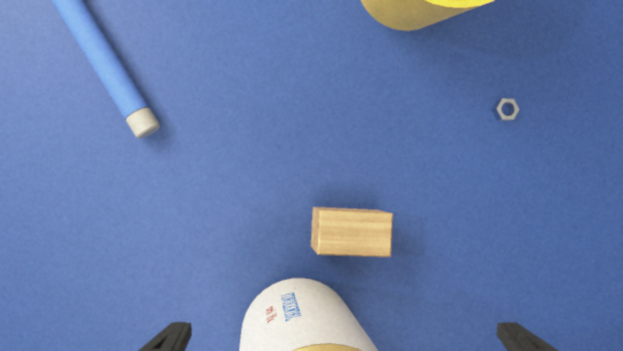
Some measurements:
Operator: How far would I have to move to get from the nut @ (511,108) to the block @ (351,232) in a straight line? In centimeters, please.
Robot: 13.4 cm
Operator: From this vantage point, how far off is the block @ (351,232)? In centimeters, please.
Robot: 25.4 cm
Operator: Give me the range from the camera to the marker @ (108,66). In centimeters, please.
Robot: 25.9 cm
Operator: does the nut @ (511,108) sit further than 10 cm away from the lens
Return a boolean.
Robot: true
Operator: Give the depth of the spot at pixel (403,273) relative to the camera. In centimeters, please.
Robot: 29.2 cm
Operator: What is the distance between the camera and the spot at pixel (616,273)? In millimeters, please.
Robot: 308 mm
